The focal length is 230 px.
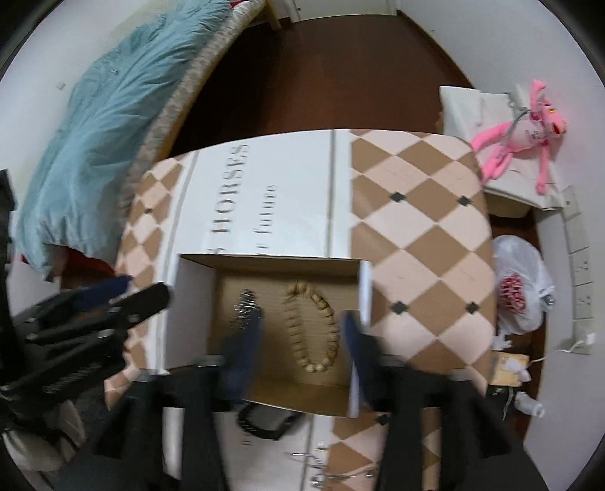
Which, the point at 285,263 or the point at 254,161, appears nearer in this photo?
the point at 285,263

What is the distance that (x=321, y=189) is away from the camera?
265mm

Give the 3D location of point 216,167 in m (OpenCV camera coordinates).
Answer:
(-0.128, -0.136, 0.319)

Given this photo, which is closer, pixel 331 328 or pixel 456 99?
pixel 331 328

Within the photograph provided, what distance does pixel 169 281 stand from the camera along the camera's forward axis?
29.0 cm

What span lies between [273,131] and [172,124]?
51.1 centimetres

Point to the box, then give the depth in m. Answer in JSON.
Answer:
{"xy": [171, 321], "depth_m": 0.197}

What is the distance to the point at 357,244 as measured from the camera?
9.43 inches

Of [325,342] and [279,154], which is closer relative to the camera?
[325,342]

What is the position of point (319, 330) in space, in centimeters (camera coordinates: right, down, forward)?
(1.9, 7.4, 22.6)

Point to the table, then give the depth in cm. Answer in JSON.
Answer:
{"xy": [416, 227], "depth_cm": 22.7}

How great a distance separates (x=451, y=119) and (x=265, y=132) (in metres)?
0.749

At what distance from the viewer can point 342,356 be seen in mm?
214

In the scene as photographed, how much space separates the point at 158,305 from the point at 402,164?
28.6cm

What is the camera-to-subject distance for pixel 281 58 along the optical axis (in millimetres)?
1074

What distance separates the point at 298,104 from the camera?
35.90 inches

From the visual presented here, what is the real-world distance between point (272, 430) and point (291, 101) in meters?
1.184

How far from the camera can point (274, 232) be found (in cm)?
26.7

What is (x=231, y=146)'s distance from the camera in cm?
32.2
